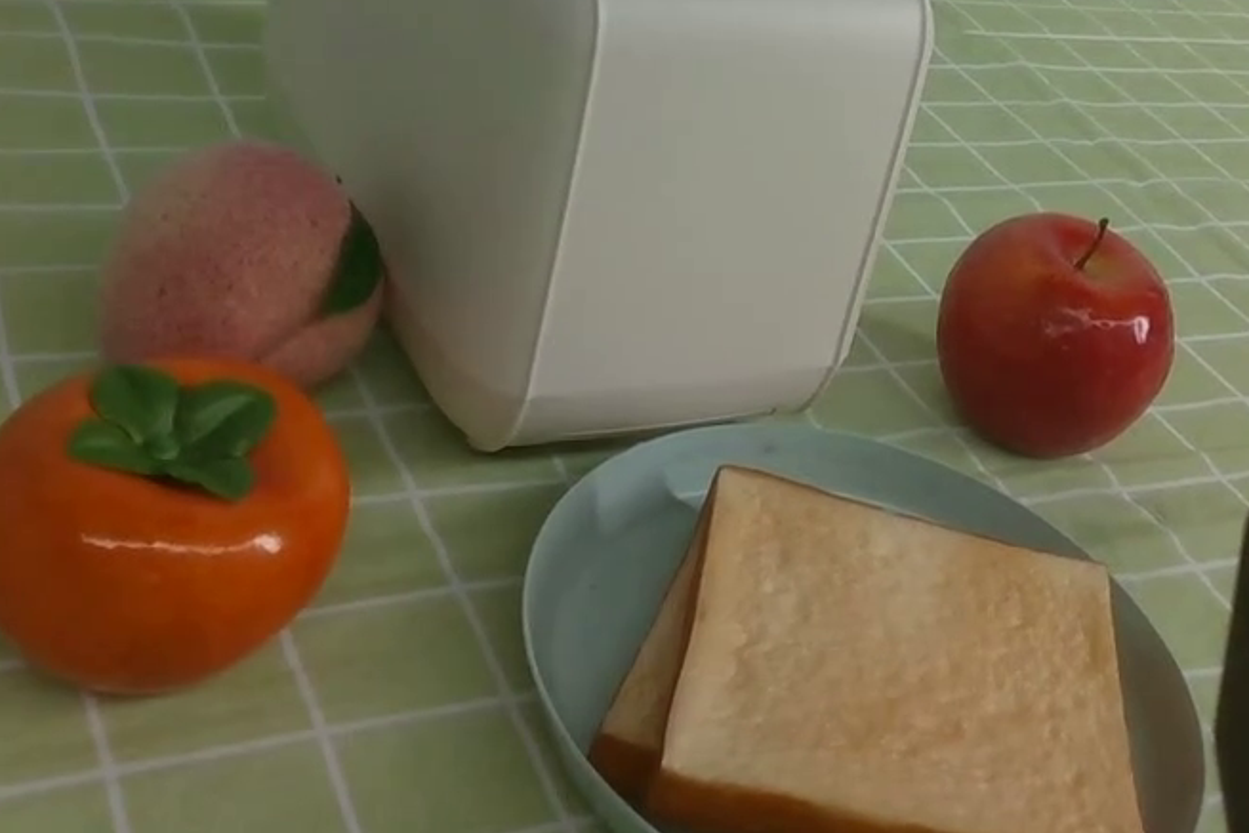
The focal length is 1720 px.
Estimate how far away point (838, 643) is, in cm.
43.0
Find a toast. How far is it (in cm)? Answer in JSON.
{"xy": [897, 715], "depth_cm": 41.3}
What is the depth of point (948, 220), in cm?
72.8
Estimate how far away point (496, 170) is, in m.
0.455
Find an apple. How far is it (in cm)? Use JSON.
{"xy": [1057, 302], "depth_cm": 54.9}
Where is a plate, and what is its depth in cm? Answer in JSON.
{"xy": [616, 530], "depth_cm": 49.2}
